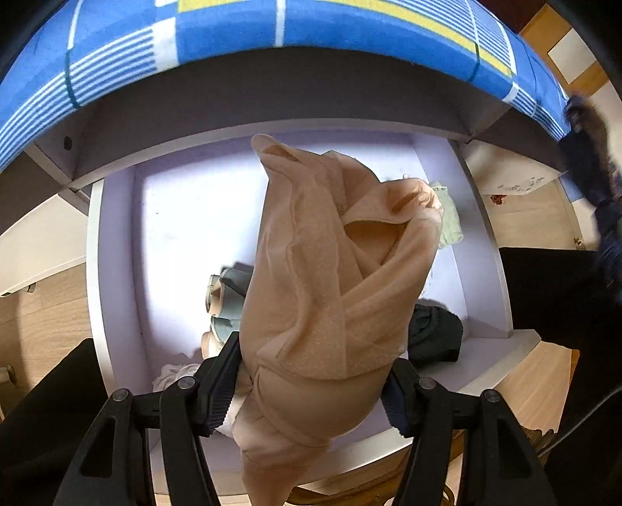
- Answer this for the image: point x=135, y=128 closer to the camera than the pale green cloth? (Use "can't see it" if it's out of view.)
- yes
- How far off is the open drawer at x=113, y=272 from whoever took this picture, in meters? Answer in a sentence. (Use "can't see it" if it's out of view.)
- Seen from the camera, the open drawer at x=113, y=272 lies at a depth of 0.167 m.
